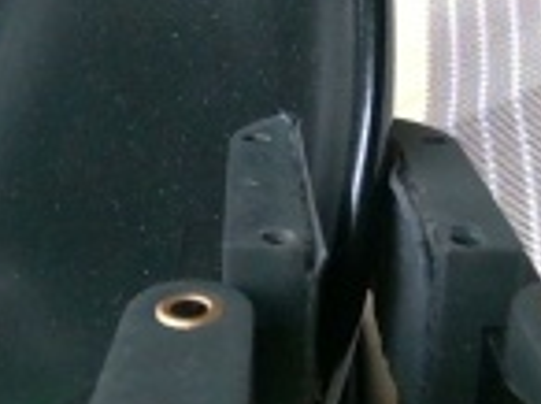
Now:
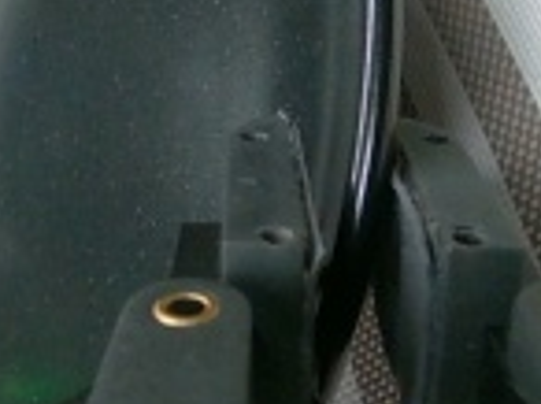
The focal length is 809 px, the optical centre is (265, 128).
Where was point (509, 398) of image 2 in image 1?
on the gripper
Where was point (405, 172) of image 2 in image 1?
on the gripper
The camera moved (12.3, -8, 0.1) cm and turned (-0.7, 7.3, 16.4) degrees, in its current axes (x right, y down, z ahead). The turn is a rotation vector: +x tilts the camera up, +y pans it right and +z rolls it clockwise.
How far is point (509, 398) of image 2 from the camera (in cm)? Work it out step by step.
Match in image 1: it moves with the camera, so can't triangulate
Depth by eye ~ 7.1 cm
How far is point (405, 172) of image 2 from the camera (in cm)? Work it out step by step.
Match in image 1: it moves with the camera, so can't triangulate
Depth by eye ~ 8.8 cm
